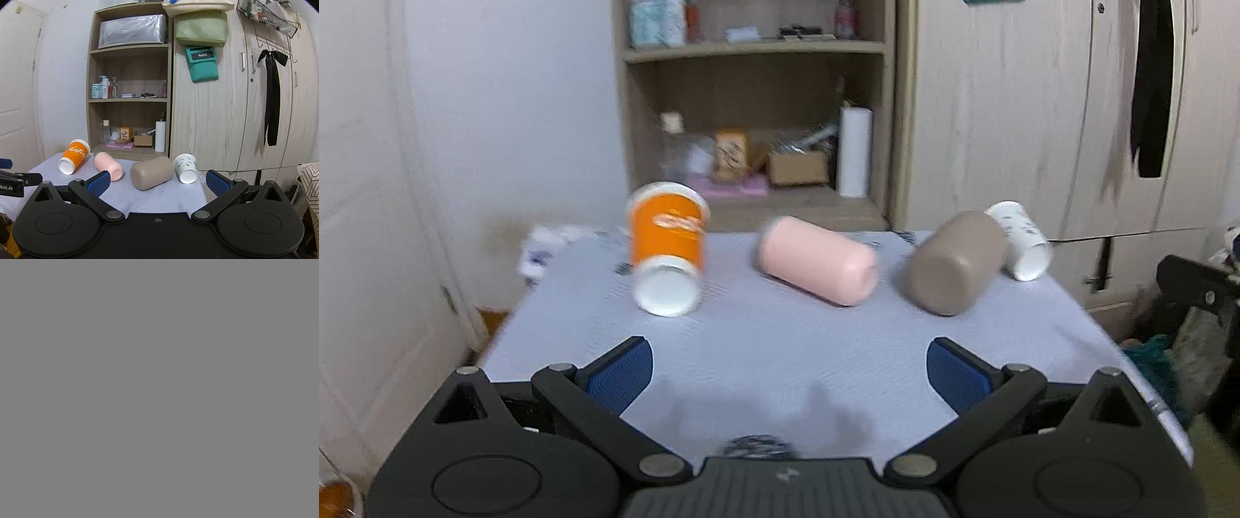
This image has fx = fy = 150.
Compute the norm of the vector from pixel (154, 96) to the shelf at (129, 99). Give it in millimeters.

Measured in 3D, the distance from pixel (154, 96) to the shelf at (129, 99) is 194 millimetres.

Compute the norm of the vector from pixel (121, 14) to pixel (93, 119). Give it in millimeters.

Measured in 3D, the distance from pixel (121, 14) to pixel (93, 119) is 705 millimetres.

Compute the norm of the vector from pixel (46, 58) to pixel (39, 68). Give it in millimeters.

Measured in 3D, the distance from pixel (46, 58) to pixel (39, 68) is 126 millimetres.

